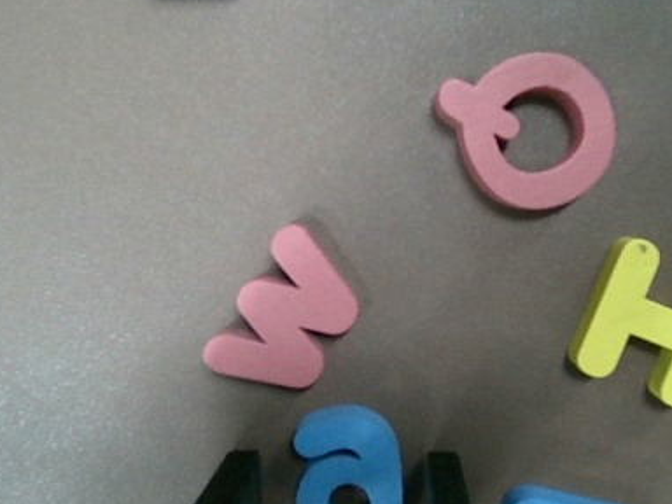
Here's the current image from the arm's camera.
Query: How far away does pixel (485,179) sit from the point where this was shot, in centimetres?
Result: Depth: 14.2 cm.
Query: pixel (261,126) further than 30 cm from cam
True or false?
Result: False
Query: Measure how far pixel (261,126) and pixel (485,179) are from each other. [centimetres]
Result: ~5.0 cm
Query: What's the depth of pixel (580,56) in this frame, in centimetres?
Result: The depth is 14.5 cm.
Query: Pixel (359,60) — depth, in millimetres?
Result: About 148 mm.
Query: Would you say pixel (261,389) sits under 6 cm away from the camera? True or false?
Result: False
